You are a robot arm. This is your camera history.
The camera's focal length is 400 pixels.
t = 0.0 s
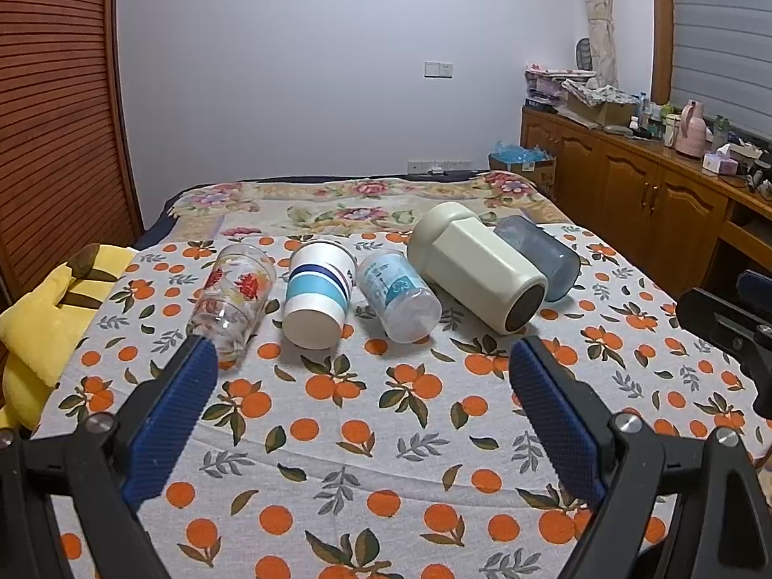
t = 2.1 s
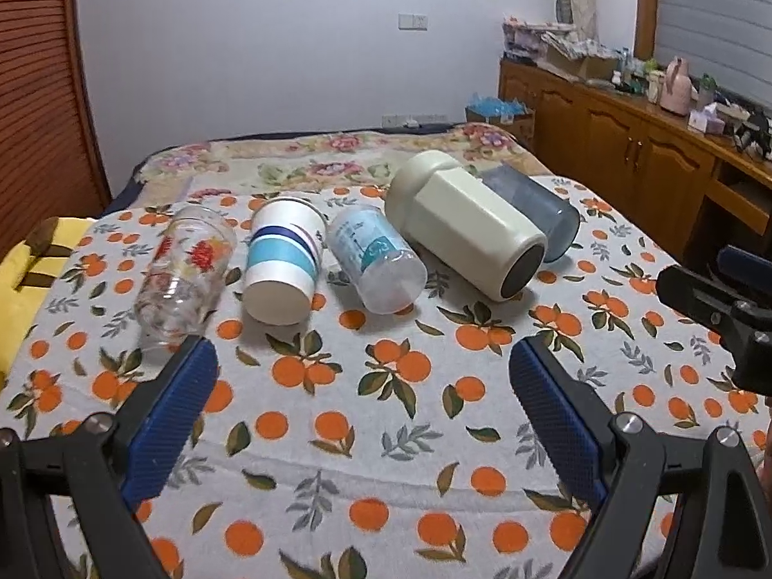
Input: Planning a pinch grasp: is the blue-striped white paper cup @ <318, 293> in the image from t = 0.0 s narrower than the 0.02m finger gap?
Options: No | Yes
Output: No
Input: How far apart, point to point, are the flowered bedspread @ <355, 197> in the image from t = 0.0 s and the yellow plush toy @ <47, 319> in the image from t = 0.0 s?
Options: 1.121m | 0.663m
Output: 1.121m
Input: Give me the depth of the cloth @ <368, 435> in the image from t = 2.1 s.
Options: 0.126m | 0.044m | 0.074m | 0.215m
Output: 0.215m
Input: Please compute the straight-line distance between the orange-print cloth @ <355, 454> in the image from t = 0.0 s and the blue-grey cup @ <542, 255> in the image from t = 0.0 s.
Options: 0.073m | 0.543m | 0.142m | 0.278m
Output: 0.278m
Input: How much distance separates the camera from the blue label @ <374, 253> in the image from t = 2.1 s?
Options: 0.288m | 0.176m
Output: 0.288m
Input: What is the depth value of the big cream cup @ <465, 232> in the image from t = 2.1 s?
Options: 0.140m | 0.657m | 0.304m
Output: 0.304m
